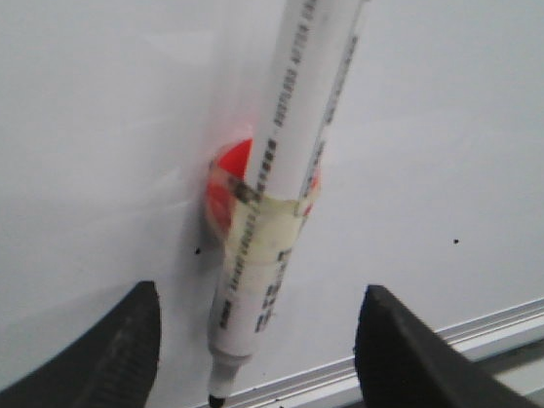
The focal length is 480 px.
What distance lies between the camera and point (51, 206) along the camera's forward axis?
111mm

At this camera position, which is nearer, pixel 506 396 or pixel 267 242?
pixel 506 396

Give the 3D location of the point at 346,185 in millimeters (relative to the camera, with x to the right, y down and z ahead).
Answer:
(21, -5, 139)

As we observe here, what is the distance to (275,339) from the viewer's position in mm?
161

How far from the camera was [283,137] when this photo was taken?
0.096m

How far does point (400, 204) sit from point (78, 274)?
0.311 feet

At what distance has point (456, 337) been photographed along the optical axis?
197 millimetres

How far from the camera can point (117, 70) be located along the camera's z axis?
10.2 centimetres

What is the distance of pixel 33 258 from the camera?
116 millimetres

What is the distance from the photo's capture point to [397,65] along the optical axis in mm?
124

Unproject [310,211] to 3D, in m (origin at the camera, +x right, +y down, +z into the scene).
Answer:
(0.011, 0.002, 0.139)

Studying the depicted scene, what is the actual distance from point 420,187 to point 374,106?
0.035 metres

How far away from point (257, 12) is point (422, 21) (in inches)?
1.72

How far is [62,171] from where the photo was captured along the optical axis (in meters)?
0.108

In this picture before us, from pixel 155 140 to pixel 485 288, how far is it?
142 millimetres

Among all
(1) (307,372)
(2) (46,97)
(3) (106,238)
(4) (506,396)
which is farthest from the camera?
(1) (307,372)

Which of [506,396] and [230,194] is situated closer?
[506,396]

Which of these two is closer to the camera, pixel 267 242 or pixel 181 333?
pixel 267 242

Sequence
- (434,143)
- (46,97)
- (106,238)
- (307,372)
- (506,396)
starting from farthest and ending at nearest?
1. (307,372)
2. (434,143)
3. (106,238)
4. (46,97)
5. (506,396)

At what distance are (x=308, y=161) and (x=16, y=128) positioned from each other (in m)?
0.062

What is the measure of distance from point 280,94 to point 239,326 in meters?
0.057

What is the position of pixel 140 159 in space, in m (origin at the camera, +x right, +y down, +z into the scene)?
(-0.031, -0.011, 0.113)

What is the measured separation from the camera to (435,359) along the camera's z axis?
0.083 m
